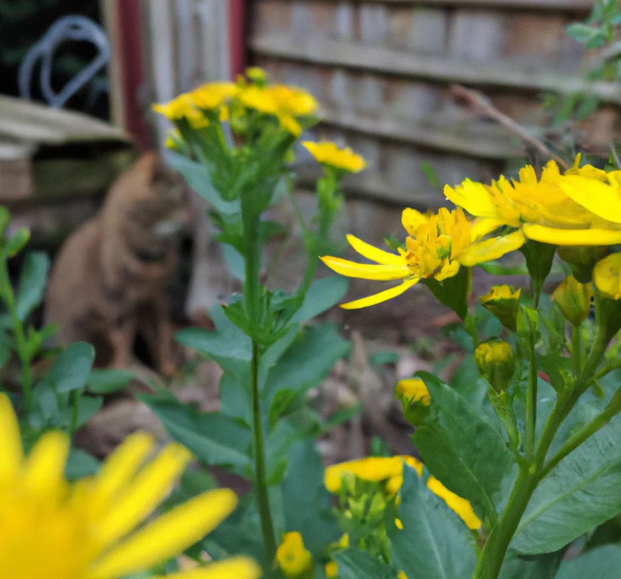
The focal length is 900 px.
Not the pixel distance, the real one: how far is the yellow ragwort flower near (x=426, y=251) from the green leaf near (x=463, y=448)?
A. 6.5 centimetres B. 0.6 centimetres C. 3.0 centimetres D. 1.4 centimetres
C.
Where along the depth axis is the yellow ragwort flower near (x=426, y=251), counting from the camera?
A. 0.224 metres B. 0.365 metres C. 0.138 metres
C.
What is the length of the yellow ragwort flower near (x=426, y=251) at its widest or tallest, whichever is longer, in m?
0.029 metres
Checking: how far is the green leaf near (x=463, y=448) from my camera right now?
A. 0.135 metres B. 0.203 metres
A.
